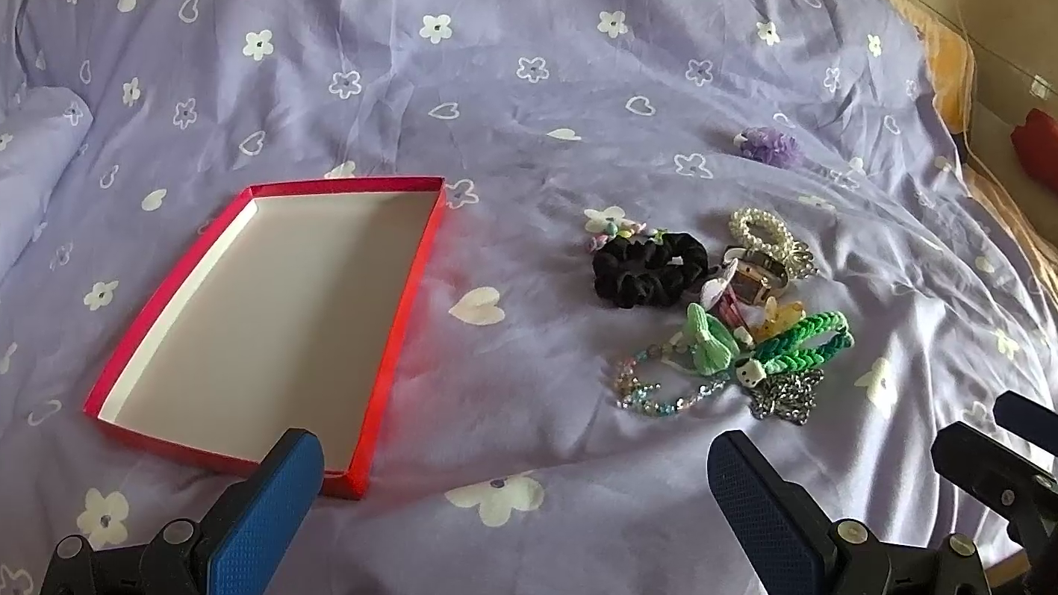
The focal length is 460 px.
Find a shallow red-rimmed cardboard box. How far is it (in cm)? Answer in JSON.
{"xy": [277, 325], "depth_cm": 29.8}
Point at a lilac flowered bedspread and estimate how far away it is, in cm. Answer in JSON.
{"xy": [555, 48], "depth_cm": 55.7}
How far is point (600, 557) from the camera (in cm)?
16.2
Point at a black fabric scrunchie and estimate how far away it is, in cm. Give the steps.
Position in the image: (634, 271)
Edge pixels: (594, 271), (707, 269)
Size in pixels = √((707 − 594)² + (271 − 269)²) = 113 px
Actual size ≈ 8.1 cm
Depth = focal length × actual size / size in pixels = 460 × 8.1 / 113 = 33.0 cm
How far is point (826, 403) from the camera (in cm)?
23.0
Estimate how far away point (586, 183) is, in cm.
41.6
